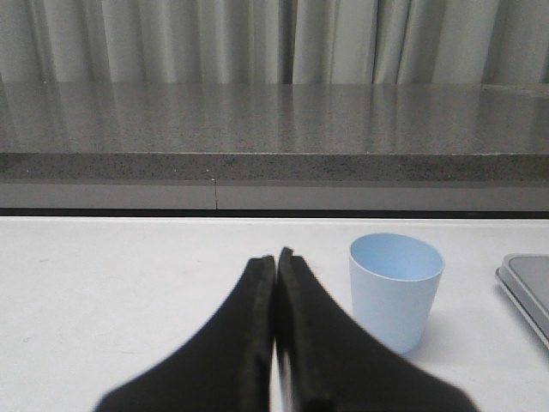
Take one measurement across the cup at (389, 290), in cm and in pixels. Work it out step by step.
Physical size ≈ 6.6 cm
Endpoints: (350, 277), (431, 304)
Size in the image = √((431 − 350)² + (304 − 277)²) = 85 px
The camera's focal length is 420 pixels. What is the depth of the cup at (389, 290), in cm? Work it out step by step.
Depth = focal length × physical size / size in the image = 420 × 6.6 / 85 = 32.6 cm
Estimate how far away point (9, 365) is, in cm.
34.1
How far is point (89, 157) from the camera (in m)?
0.559
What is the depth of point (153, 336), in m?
0.375
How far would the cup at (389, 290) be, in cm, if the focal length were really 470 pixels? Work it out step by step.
Depth = focal length × physical size / size in the image = 470 × 6.6 / 85 = 36.5 cm
